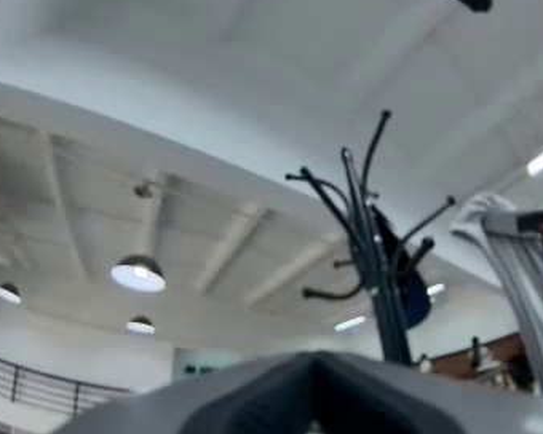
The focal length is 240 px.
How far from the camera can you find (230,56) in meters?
1.893

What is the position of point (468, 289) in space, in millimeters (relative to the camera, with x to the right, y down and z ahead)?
(4901, 1800, 4634)

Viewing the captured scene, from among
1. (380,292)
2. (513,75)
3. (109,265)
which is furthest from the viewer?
(109,265)

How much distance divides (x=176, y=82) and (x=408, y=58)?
2.224m

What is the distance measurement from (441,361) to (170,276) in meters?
6.721

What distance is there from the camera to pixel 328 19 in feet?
6.016

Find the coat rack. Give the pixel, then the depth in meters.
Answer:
(369, 243), 0.411 meters

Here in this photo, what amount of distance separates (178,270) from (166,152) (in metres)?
4.740

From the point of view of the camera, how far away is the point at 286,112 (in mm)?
1830

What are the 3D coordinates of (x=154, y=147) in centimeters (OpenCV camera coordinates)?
(-54.2, -32.0, 106.3)

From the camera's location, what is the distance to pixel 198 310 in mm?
5769

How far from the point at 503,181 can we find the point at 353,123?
291.8cm

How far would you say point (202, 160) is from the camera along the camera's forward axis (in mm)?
1131

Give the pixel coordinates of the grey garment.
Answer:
(542, 305)

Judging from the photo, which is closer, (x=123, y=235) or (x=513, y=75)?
(x=513, y=75)

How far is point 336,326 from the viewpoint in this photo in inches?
269.06

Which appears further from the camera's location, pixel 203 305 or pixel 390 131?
pixel 203 305

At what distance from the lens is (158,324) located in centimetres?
513.8

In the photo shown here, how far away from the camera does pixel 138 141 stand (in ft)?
3.394
